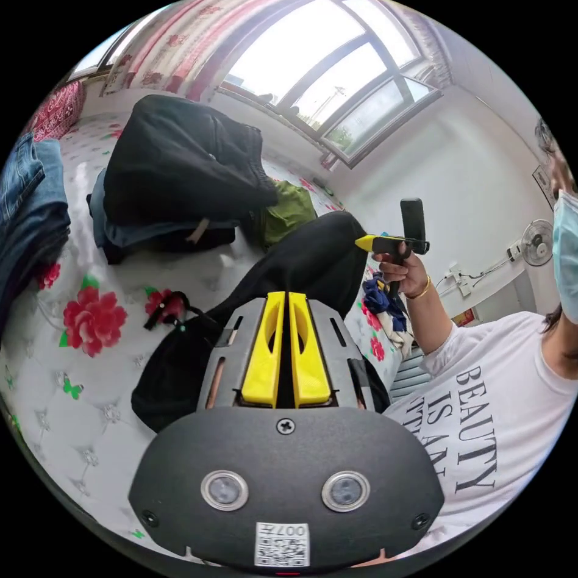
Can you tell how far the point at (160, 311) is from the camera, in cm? 28.8 cm
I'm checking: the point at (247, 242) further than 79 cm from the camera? No
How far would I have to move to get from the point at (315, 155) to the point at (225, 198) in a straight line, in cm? 179.1 cm
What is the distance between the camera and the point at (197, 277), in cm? 38.1 cm
